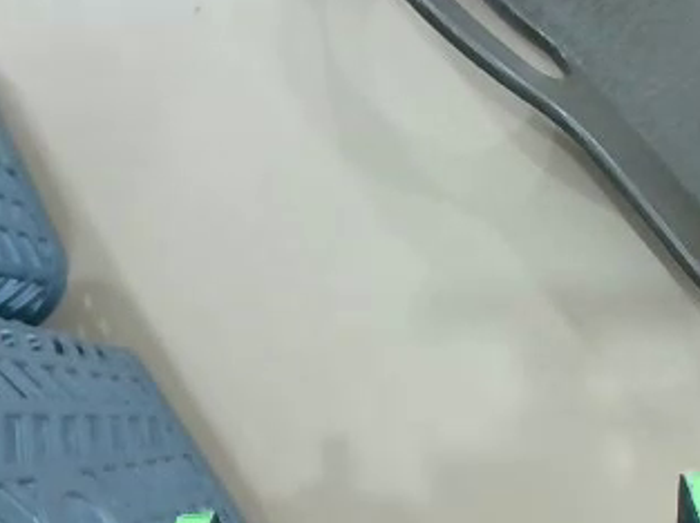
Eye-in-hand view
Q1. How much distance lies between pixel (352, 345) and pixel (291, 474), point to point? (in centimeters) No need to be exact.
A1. 5

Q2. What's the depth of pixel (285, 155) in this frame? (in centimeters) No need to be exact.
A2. 27

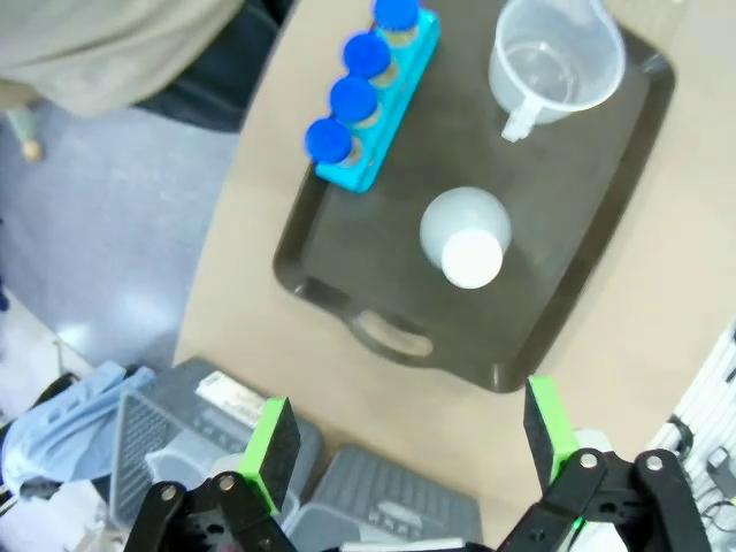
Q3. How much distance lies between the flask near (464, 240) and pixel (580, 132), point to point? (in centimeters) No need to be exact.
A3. 20

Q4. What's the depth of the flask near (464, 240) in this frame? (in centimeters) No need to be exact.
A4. 26

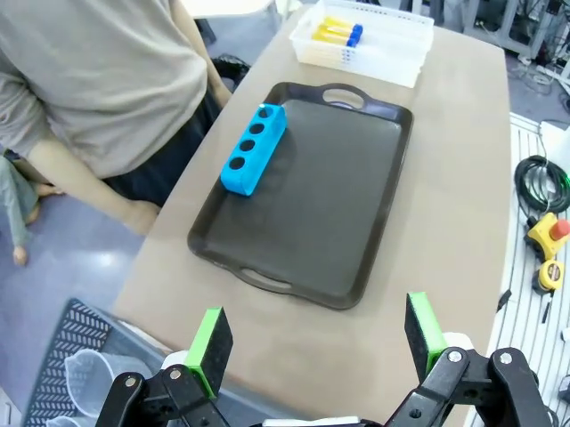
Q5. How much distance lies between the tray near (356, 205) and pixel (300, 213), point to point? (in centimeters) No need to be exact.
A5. 9

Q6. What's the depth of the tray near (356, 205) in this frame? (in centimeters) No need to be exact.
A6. 52

